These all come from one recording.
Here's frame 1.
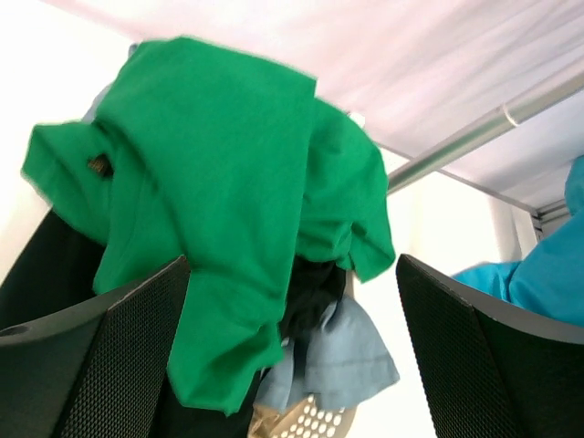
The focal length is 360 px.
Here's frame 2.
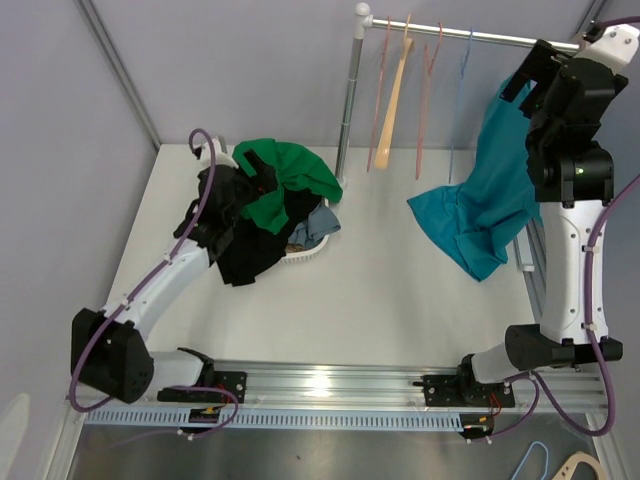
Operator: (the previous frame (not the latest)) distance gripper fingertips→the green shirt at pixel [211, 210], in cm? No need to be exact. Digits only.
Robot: 8
